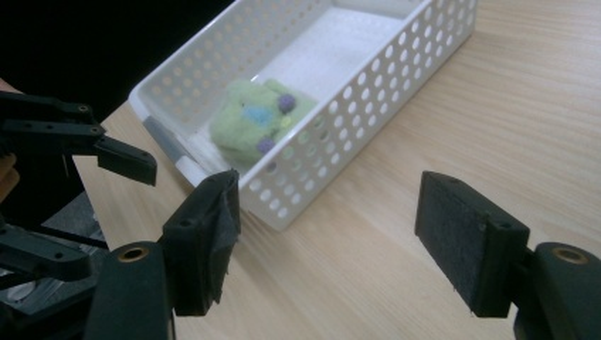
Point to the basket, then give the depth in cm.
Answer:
x=369, y=78, 21.9 cm
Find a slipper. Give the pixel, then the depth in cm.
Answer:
I can't spot any slipper.
